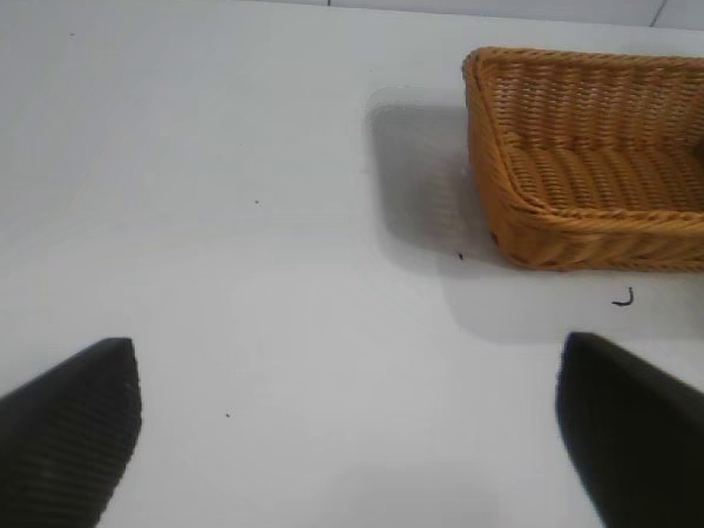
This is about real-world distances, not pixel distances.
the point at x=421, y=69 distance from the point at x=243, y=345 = 37 cm
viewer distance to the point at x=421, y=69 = 63 cm
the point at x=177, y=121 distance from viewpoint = 54 cm
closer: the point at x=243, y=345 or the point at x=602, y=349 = The point at x=602, y=349
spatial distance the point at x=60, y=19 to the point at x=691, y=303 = 65 cm
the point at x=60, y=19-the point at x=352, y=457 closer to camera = The point at x=352, y=457
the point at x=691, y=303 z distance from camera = 47 cm
